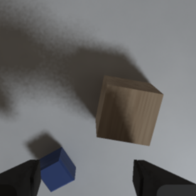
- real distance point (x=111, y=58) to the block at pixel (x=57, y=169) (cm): 9.6
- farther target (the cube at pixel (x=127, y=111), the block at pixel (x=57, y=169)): block
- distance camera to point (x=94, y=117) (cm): 20.8
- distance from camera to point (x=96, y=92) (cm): 20.3
